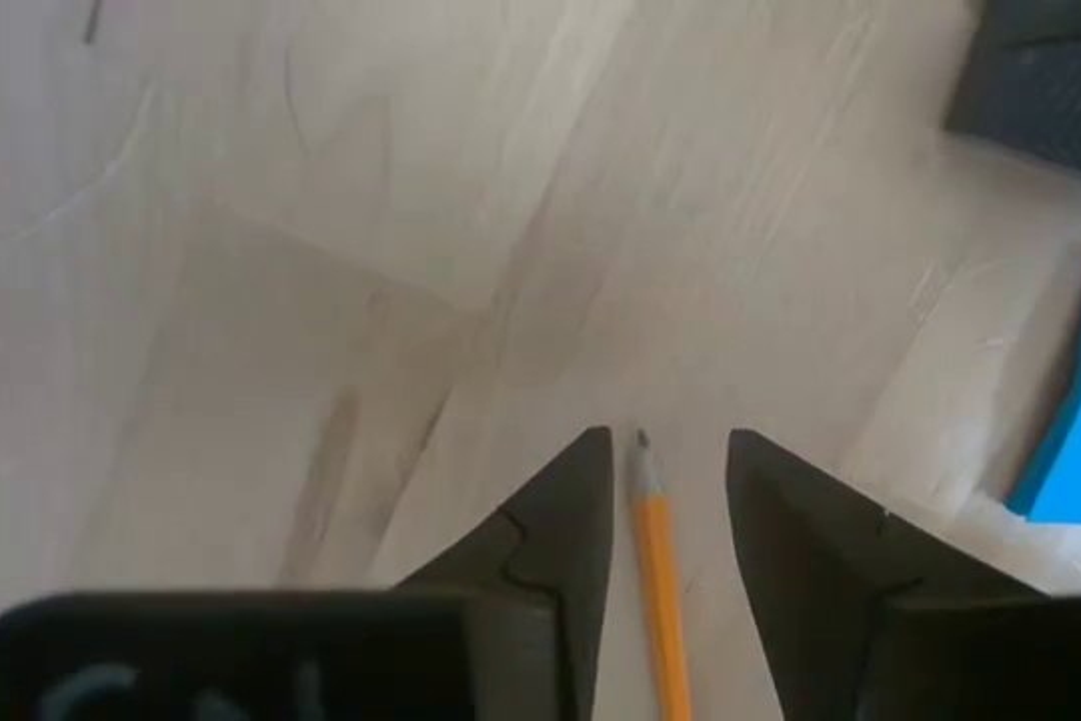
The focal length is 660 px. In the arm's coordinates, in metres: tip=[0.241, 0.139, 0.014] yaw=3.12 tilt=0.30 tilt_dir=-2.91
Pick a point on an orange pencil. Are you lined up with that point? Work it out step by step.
Orange pencil: at (651, 513)
Spot straight below the gripper: (627, 414)
Error right in the picture ≈ 0.007 m
Error up in the picture ≈ -0.024 m
Picture right, in the arm's axes = (cos(yaw), sin(yaw)) = (cos(3.12), sin(3.12)) = (-1.000, 0.022)
Picture up, in the arm's axes = (-sin(yaw), cos(yaw)) = (-0.022, -1.000)
Move = error right * picture right + error up * picture up = 0.007 * (-1.000, 0.022) + (-0.024) * (-0.022, -1.000) = (-0.006, 0.024) m
Goal = tip + move = (0.241, 0.139) + (-0.006, 0.024) = (0.235, 0.163) m
Length of the move = sqrt((-0.006)^2 + 0.024^2) = 0.025 m
Lined up (within 0.02 m)? 0.025 >= 0.02, so no
